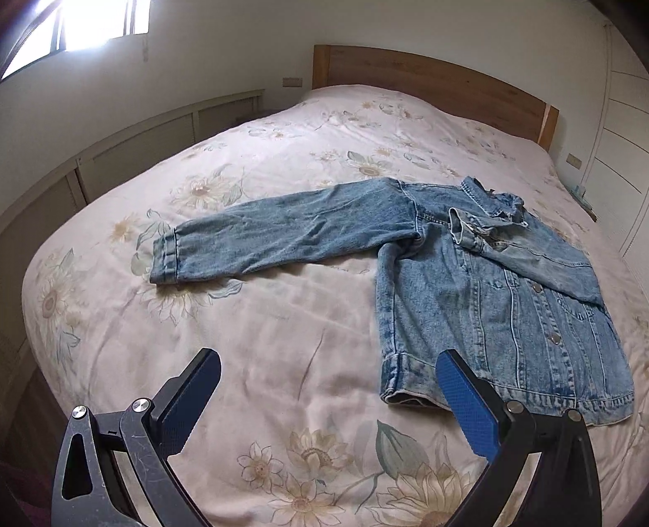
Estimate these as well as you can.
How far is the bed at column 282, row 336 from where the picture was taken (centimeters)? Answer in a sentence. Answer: The bed at column 282, row 336 is at a depth of 24.2 cm.
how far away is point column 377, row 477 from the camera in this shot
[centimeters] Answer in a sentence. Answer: In camera coordinates, point column 377, row 477 has a depth of 14.7 cm.
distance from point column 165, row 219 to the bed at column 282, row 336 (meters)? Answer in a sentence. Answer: Point column 165, row 219 and the bed at column 282, row 336 sit about 0.303 m from each other.
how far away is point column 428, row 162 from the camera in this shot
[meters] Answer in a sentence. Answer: Along the camera's viewing axis, point column 428, row 162 is 0.680 m out.
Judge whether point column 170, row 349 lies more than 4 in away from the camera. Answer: Yes
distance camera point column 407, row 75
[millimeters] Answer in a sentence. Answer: Point column 407, row 75 lies at roughly 1329 mm from the camera.
